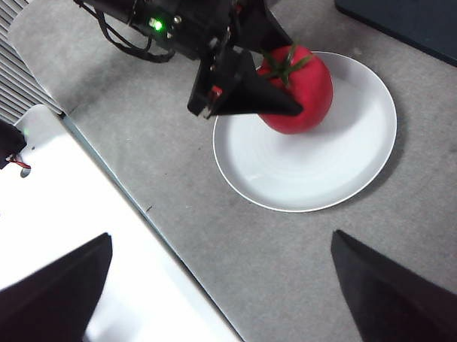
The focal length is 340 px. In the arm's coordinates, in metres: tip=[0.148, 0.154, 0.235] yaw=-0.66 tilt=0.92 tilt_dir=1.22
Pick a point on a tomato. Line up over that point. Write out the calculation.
Tomato: pixel (309, 86)
Where the gripper would land: (312, 301)
Error right in the image: about 0.029 m
Error up in the image: about 0.170 m
Image right, in the arm's axes = (cos(yaw), sin(yaw)) = (cos(-0.66), sin(-0.66)) = (0.790, -0.613)
Image up, in the arm's axes = (-sin(yaw), cos(yaw)) = (0.613, 0.790)
Move = error right * image right + error up * image up = 0.029 * (0.790, -0.613) + 0.170 * (0.613, 0.790) = (0.127, 0.117) m
Target = tip + move = (0.148, 0.154) + (0.127, 0.117) = (0.275, 0.271) m
Length of the move = sqrt(0.127^2 + 0.117^2) = 0.173 m
Lined up before the move (within 0.02 m)? 0.173 >= 0.02, so no
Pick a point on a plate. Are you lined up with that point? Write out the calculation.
Plate: pixel (307, 172)
Where the gripper would land: (312, 301)
Error right in the image: about 0.011 m
Error up in the image: about 0.121 m
Image right, in the arm's axes = (cos(yaw), sin(yaw)) = (cos(-0.66), sin(-0.66)) = (0.790, -0.613)
Image up, in the arm's axes = (-sin(yaw), cos(yaw)) = (0.613, 0.790)
Move = error right * image right + error up * image up = 0.011 * (0.790, -0.613) + 0.121 * (0.613, 0.790) = (0.083, 0.089) m
Target = tip + move = (0.148, 0.154) + (0.083, 0.089) = (0.231, 0.243) m
Length of the move = sqrt(0.083^2 + 0.089^2) = 0.122 m
Lined up (within 0.02 m)? 0.122 >= 0.02, so no
